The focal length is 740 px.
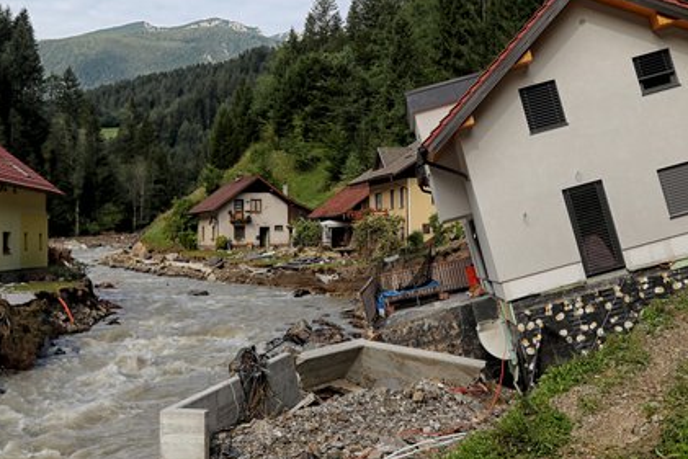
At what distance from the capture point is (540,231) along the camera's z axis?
15.0 m

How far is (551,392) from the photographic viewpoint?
11.5 m

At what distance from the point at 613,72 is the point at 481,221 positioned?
13.9 ft

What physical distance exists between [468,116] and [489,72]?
0.99 meters

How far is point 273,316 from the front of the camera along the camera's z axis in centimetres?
3554

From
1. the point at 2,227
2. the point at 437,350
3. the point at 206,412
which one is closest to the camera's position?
the point at 206,412

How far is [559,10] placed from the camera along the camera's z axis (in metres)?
14.7

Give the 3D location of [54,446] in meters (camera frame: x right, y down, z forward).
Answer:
(-6.31, 4.74, 16.77)

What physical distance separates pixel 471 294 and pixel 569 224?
853 cm

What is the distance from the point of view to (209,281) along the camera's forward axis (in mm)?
53792

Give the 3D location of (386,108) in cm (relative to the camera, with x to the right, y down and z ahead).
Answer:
(433, -1228, 7424)

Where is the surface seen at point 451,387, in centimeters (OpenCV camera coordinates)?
(240, 350, 1651)

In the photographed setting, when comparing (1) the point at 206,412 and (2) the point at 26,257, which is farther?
(2) the point at 26,257

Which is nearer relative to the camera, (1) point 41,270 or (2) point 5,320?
(2) point 5,320

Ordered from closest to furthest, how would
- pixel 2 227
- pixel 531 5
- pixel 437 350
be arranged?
pixel 437 350 < pixel 2 227 < pixel 531 5

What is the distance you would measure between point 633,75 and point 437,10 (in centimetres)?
5912

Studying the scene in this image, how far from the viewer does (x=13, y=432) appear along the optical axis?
58.6ft

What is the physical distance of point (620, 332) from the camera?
47.2 ft

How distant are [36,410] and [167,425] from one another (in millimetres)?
7406

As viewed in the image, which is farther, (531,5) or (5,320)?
(531,5)

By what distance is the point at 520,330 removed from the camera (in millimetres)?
14882

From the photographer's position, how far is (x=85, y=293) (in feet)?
116

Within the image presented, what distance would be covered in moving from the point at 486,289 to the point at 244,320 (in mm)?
15370
